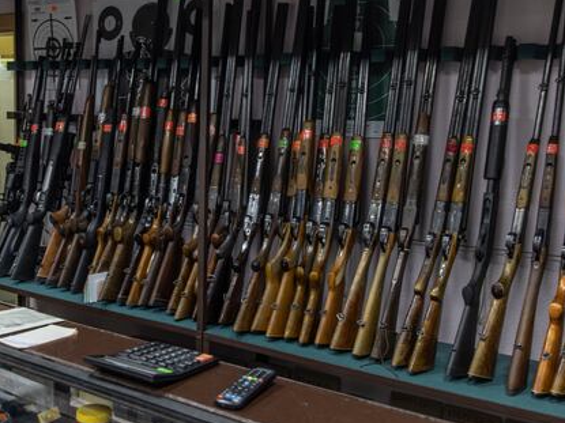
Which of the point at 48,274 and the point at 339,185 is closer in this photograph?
the point at 339,185

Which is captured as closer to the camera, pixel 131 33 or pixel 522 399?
pixel 522 399

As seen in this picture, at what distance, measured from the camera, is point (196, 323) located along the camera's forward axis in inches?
103

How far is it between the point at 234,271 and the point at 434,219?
744 mm

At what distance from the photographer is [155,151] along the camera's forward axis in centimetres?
296

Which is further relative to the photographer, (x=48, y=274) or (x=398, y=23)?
(x=48, y=274)

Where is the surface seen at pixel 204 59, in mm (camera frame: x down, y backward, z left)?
(-506, -2341, 259)

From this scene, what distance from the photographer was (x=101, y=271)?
9.63 feet

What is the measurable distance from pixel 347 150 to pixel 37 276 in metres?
1.53

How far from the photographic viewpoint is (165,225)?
9.24 feet

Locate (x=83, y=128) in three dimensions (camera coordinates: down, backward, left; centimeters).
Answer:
(-38, -317, 91)

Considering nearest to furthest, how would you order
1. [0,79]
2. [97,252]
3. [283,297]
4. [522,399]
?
[522,399]
[283,297]
[97,252]
[0,79]

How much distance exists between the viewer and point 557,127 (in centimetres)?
230

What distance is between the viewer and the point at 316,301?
249 cm

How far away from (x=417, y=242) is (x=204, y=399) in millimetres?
1718

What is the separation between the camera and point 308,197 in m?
2.61

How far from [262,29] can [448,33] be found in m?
0.74

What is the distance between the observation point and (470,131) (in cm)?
242

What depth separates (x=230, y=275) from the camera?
8.79 ft

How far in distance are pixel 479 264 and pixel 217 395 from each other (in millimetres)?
1516

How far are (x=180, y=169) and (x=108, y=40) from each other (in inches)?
34.0

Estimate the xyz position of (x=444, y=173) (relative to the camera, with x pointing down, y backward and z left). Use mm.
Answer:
(-126, -2423, -526)

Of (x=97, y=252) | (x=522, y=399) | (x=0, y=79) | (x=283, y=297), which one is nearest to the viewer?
(x=522, y=399)
